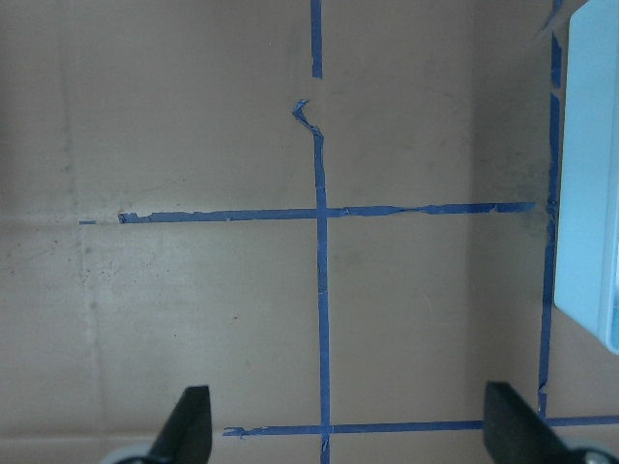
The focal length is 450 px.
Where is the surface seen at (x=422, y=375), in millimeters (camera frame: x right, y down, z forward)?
(117, 160, 488)

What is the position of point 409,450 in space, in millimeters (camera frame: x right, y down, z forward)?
(106, 249, 501)

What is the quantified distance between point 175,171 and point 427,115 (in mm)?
261

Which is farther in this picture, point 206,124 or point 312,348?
point 312,348

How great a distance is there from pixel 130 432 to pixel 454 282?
39.3 cm

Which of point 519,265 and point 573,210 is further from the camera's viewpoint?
point 519,265

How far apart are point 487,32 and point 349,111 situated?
0.155m

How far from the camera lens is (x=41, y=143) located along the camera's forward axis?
0.454m

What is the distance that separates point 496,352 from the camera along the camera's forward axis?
48.5cm

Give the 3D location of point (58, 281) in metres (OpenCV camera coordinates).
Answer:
(-0.273, 0.056, 0.473)

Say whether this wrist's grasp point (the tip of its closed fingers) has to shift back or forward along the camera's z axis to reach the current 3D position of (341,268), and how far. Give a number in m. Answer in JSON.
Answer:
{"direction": "forward", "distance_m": 0.312}

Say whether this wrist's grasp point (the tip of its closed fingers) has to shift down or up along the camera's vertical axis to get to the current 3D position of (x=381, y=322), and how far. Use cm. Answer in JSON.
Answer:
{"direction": "down", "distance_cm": 4.0}

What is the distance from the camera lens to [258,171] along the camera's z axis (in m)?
0.458

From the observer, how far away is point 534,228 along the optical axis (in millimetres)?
466

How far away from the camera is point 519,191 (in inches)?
18.13

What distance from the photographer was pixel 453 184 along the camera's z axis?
1.507 feet

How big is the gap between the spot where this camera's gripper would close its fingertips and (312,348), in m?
0.332

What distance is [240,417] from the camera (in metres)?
0.495

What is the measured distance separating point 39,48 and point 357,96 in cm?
31.9

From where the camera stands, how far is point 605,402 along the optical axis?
49.5cm

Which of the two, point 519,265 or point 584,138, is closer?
point 584,138

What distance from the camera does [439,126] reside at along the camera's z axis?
451 millimetres

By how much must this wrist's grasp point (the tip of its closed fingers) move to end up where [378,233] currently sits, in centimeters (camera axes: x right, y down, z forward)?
(5.5, -5.5, 30.7)

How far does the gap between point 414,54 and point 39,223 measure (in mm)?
421

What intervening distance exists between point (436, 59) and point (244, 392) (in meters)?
0.404
